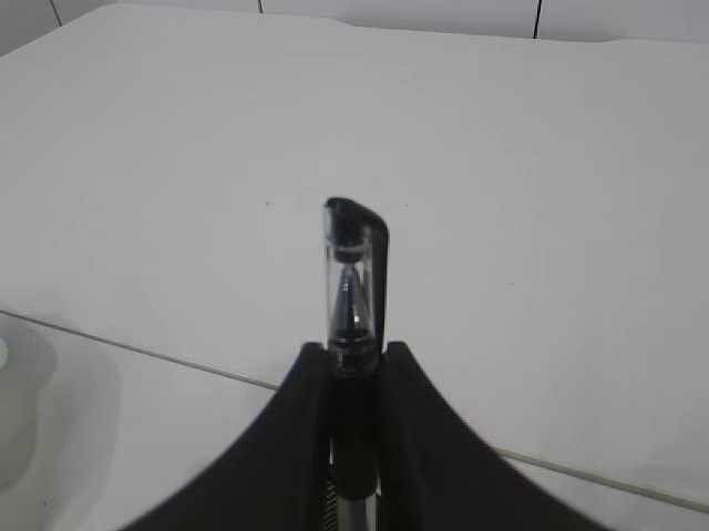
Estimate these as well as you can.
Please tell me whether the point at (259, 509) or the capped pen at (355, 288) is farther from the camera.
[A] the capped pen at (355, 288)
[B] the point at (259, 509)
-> [A] the capped pen at (355, 288)
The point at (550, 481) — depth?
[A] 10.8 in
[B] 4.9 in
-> [A] 10.8 in
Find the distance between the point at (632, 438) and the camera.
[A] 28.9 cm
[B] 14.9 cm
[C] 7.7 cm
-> [A] 28.9 cm
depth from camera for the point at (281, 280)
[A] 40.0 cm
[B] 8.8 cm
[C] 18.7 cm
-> [A] 40.0 cm
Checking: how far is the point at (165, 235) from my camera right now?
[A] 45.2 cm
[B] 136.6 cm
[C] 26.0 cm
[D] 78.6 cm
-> [A] 45.2 cm
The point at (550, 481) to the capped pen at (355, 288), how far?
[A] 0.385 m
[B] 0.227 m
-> [B] 0.227 m
